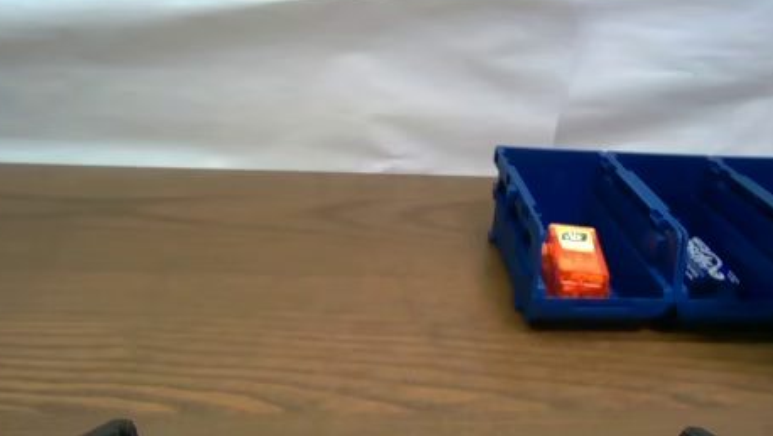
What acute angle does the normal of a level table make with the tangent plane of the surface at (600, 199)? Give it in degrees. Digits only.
4

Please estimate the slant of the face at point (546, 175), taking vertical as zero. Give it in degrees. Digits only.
3

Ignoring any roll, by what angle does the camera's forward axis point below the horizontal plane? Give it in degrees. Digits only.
28

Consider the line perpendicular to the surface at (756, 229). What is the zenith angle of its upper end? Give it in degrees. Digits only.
89

